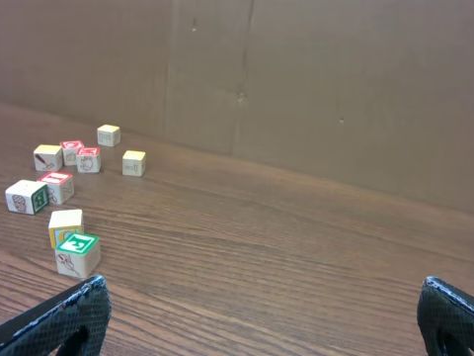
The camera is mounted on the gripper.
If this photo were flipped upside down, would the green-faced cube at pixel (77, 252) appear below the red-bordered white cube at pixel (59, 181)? No.
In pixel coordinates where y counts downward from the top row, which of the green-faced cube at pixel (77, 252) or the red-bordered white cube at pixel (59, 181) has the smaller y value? The red-bordered white cube.
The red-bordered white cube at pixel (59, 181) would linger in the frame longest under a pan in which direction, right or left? Left.
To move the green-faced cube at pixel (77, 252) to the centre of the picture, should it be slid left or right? Right.
